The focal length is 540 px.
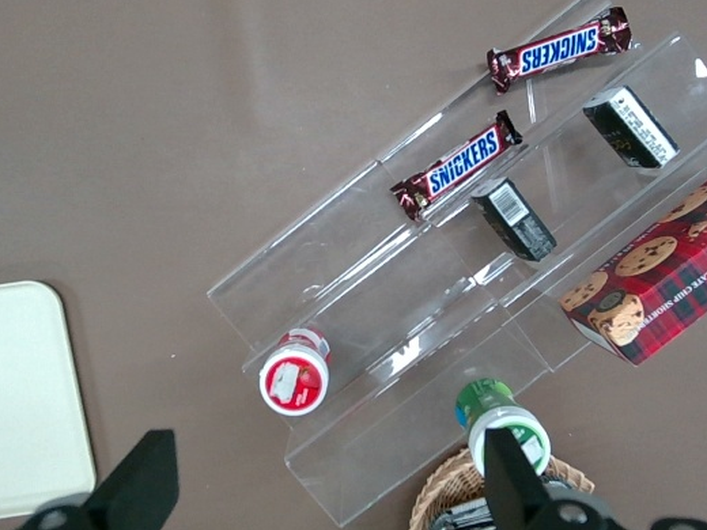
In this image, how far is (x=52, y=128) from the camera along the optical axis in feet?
1.85

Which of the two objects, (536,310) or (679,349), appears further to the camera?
(679,349)

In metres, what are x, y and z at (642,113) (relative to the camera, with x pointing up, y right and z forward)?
(0.117, 0.223, 0.408)

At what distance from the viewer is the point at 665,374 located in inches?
23.06

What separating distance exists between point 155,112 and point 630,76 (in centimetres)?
47.1

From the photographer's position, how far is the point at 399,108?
1.832 feet

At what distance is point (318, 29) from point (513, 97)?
0.21m

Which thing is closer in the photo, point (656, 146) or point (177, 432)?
point (656, 146)

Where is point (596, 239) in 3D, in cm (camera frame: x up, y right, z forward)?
(2.5, 23.7, 52.1)

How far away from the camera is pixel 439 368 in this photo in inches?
19.14

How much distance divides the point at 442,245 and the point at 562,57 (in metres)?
0.22

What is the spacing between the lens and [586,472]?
0.60m

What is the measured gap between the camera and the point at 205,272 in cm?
58.0

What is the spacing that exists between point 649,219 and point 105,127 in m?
0.55

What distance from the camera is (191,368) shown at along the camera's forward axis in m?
0.59

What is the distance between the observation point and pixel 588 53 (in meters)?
0.51

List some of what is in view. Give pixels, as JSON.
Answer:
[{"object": "clear stepped stand", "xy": [498, 280]}]

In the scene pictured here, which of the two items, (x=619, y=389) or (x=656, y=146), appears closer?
(x=656, y=146)
